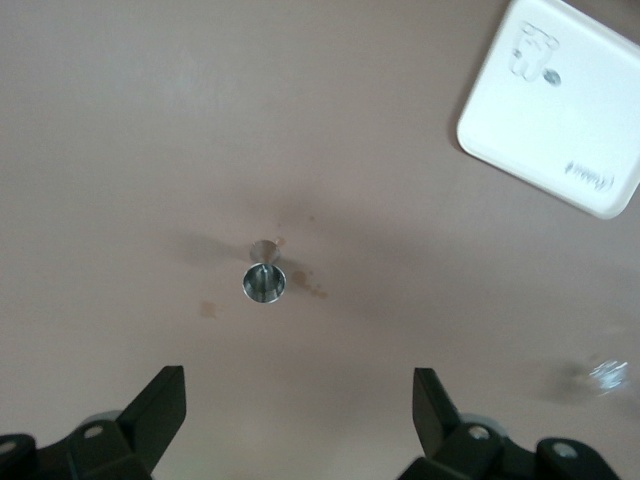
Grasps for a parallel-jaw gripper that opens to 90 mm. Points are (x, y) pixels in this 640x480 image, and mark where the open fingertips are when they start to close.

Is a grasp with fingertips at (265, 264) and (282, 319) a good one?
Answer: No

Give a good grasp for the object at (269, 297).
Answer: [[235, 276], [293, 275]]

